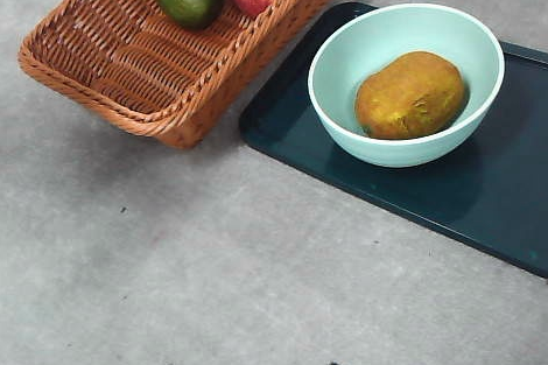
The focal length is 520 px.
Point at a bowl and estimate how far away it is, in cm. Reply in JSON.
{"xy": [369, 42], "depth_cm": 37.8}
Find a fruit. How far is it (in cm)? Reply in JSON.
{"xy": [412, 99], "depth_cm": 33.9}
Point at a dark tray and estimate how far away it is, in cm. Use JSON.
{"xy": [524, 192], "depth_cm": 33.8}
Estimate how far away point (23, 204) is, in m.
0.444
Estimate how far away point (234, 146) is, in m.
0.419
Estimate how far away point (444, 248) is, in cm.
33.7
